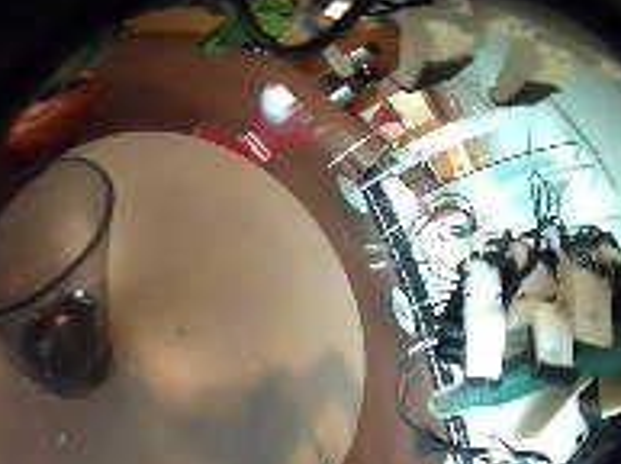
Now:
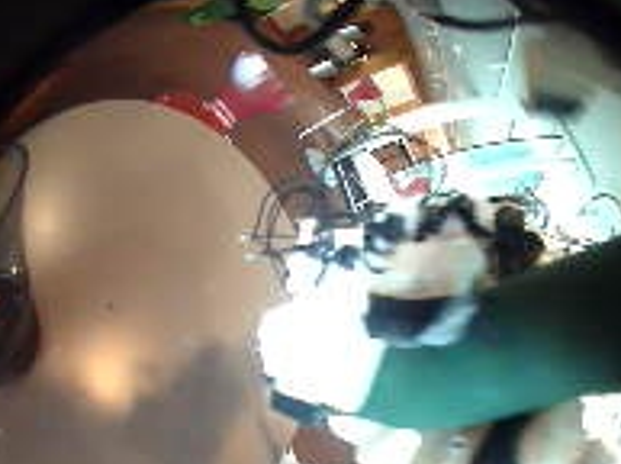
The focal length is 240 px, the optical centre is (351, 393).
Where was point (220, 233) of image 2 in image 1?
[277, 266]
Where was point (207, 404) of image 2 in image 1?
[270, 424]
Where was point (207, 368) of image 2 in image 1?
[271, 394]
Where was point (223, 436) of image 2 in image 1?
[284, 454]
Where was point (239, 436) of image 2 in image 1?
[298, 455]
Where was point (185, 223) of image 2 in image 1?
[245, 257]
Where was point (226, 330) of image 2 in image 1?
[292, 358]
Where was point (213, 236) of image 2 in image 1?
[272, 269]
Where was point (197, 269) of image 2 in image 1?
[260, 299]
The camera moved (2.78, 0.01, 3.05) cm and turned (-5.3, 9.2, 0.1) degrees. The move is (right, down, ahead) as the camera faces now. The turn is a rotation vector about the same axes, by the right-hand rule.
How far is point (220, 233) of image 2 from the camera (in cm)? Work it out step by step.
In image 1: (277, 266)
Lens distortion: too large to triangulate
Depth by eye ~ 38.1 cm
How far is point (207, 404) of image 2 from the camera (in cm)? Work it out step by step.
In image 1: (270, 424)
Lens distortion: too large to triangulate
Depth by eye ~ 35.5 cm
